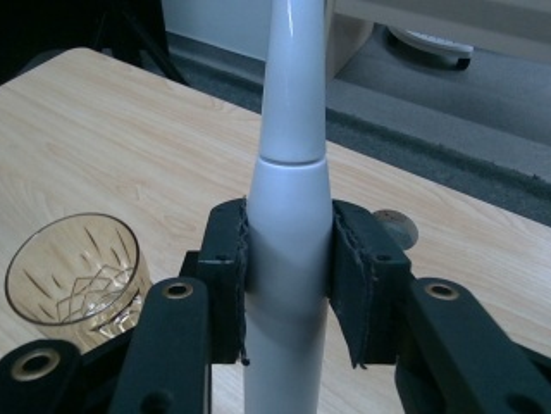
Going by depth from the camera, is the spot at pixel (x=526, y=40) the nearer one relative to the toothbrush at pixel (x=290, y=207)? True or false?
false

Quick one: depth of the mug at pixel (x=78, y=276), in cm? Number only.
25.3

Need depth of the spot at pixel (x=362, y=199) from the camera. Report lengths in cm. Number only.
39.0

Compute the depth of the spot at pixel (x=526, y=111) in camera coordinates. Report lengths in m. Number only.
1.471

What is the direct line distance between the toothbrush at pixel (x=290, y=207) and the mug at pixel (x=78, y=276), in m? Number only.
0.224

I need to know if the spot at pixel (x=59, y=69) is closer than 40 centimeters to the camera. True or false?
false

